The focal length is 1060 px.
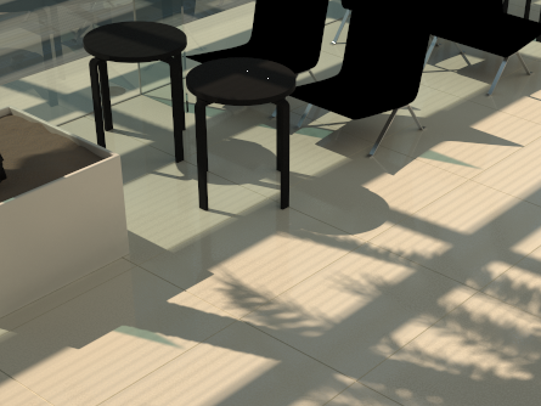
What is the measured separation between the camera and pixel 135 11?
815 cm

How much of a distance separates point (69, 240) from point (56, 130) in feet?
2.45

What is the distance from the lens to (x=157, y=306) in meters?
5.90

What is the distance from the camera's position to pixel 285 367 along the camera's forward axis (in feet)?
17.7

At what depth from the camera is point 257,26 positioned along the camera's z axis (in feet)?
28.4

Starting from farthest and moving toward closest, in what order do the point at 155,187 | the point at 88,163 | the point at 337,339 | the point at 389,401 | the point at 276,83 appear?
the point at 155,187 > the point at 276,83 > the point at 88,163 > the point at 337,339 > the point at 389,401

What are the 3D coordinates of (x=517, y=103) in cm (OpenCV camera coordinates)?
(194, -77, 839)

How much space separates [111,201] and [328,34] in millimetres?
4115

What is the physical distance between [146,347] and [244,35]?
420 centimetres

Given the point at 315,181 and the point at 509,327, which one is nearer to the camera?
the point at 509,327

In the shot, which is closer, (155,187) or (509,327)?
(509,327)

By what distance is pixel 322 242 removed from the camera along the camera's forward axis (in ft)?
21.4

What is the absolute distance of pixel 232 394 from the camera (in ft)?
17.1

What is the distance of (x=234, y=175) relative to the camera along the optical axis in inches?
287

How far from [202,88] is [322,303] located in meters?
1.58

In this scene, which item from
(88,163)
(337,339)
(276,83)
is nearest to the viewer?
(337,339)

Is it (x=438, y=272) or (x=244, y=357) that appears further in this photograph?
(x=438, y=272)

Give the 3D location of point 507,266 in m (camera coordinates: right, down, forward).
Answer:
(1.42, 0.38, 6.26)

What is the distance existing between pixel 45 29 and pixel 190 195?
162 cm

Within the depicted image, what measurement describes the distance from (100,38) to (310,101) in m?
1.47

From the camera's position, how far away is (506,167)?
743cm

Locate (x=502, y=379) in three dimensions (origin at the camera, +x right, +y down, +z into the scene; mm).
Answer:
(1188, 901, 5302)

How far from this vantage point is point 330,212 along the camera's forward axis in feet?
22.5
